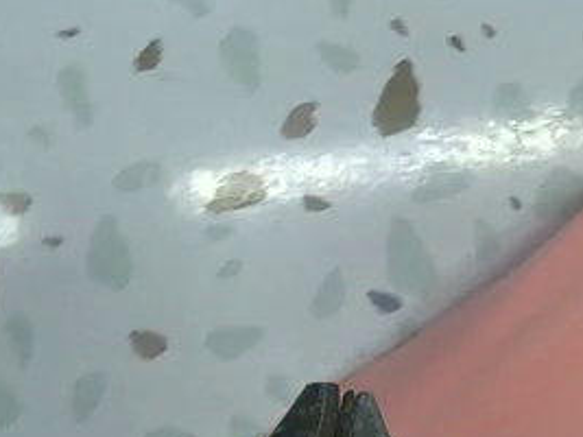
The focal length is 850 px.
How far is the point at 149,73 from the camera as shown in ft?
0.855

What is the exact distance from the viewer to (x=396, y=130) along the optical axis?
27.0 cm

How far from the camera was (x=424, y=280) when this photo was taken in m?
0.269

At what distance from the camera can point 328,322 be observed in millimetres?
265

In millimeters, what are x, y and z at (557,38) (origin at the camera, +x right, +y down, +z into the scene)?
(89, -60, 278)

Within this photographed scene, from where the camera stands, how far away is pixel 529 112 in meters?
0.276

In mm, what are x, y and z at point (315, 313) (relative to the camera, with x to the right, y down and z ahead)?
(8, 30, 265)

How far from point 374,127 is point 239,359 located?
3.27 inches

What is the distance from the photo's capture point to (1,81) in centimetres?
25.5

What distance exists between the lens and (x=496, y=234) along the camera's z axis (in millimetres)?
273

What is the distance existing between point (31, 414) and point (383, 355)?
0.106 meters

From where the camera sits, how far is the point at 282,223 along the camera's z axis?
26.4 centimetres

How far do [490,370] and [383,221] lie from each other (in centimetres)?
6.0

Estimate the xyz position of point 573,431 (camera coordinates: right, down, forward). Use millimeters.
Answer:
(94, 71, 273)

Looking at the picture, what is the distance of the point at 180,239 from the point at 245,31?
0.216 ft

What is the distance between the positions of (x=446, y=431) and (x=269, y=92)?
0.393 feet

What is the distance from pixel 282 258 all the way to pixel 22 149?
8.1 cm

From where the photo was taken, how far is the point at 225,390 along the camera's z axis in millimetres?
260
